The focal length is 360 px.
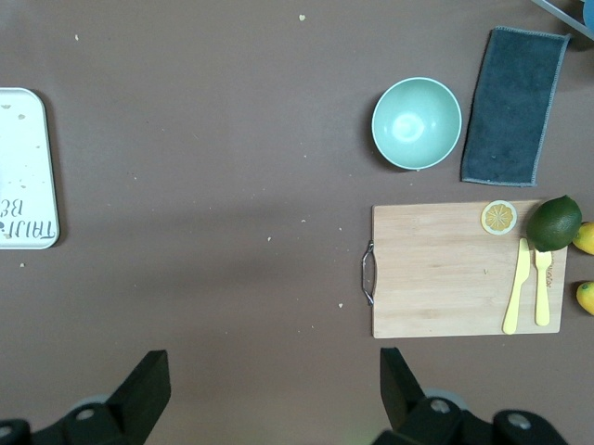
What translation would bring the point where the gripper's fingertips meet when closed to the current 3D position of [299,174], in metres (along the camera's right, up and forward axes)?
(0.011, 0.142, 0.434)

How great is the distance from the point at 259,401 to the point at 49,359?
399 millimetres

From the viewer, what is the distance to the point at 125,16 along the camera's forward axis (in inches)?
22.01

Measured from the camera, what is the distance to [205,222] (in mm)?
614

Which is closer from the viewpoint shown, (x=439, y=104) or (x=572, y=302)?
(x=439, y=104)

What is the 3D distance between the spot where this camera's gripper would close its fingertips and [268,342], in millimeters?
513

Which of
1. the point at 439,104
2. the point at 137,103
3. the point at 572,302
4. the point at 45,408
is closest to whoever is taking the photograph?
the point at 439,104

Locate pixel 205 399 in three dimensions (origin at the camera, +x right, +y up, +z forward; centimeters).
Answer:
(-17.6, -33.1, 67.2)

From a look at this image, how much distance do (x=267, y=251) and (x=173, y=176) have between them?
203mm

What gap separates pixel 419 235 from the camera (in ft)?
1.97

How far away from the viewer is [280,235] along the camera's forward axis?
61.6 centimetres

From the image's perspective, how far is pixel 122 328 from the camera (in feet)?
2.13

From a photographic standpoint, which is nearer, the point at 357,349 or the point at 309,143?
the point at 309,143

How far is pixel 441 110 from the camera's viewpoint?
54.7cm

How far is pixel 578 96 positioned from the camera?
1.874 feet

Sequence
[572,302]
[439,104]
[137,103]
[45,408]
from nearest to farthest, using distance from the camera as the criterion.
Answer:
[439,104] < [137,103] < [572,302] < [45,408]

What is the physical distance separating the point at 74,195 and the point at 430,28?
64.4cm

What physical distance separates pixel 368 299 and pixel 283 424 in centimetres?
29.4

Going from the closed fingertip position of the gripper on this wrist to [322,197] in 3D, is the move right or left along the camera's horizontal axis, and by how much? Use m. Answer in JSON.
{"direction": "right", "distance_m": 0.050}

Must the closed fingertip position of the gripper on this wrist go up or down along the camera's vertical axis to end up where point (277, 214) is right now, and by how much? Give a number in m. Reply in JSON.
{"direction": "up", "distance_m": 0.076}

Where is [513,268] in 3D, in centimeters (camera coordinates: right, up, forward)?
(36.6, -7.6, 60.8)

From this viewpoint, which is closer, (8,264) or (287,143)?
(287,143)

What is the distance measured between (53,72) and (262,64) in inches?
13.35

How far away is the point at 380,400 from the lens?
0.67 meters

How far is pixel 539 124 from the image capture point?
1.884 feet

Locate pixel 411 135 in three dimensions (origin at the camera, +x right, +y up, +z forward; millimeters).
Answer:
(180, 141, 573)

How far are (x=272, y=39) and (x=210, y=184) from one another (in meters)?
0.25
